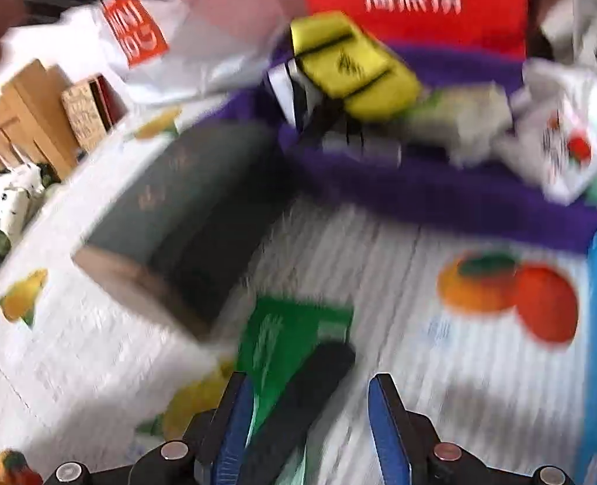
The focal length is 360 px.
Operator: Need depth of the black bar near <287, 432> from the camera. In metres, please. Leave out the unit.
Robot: 0.147
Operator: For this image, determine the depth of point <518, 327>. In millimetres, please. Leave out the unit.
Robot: 154
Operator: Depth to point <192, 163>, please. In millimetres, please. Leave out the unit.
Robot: 196
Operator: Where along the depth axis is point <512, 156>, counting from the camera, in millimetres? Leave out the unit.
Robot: 212
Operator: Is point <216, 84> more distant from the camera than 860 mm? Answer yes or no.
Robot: No
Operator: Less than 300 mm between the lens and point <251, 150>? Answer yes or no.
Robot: Yes
